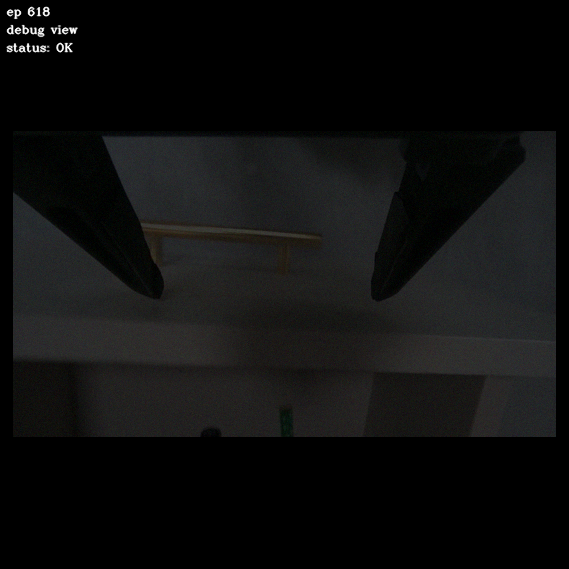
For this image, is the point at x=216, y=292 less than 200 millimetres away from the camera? yes
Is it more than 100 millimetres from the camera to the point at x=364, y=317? yes
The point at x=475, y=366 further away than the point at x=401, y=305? no
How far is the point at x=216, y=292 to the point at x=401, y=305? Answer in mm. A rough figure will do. 115 millimetres
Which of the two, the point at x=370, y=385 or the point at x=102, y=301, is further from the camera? the point at x=370, y=385
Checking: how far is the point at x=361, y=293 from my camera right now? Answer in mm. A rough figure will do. 191 millimetres
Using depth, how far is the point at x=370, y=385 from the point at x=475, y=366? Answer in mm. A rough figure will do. 186 millimetres
